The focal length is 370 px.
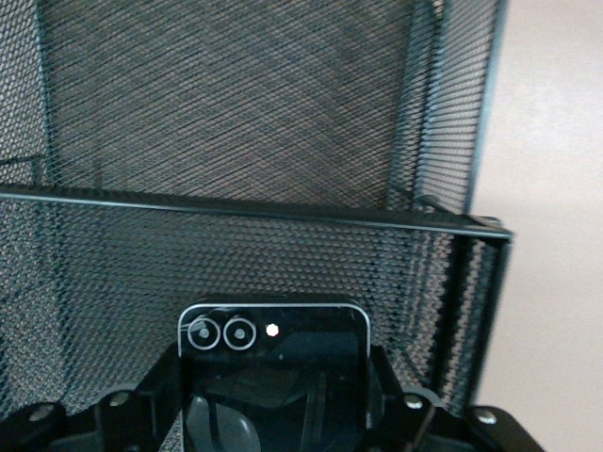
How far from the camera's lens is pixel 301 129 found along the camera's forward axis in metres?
0.254

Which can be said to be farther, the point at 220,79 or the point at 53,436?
the point at 220,79

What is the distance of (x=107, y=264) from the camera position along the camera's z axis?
0.264m

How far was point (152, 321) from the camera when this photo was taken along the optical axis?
0.275 m

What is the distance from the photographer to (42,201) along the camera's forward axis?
0.118m

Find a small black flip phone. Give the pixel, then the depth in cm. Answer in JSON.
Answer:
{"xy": [273, 344], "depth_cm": 14.1}

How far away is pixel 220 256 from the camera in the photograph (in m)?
0.266

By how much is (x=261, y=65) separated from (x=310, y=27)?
40 mm

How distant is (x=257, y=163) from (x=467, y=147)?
151 millimetres

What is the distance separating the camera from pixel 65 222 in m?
0.255

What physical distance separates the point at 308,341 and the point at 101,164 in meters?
0.204

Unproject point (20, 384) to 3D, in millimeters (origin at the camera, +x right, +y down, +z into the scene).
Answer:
(-190, 106, 243)

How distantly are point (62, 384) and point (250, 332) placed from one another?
0.234 meters

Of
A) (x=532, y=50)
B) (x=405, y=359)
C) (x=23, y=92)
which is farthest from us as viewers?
(x=532, y=50)

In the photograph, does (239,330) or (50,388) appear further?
(50,388)

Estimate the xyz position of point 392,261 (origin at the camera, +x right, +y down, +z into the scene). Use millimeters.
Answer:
(63, 24, 262)

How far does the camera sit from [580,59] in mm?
252

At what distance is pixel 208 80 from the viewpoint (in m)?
0.244
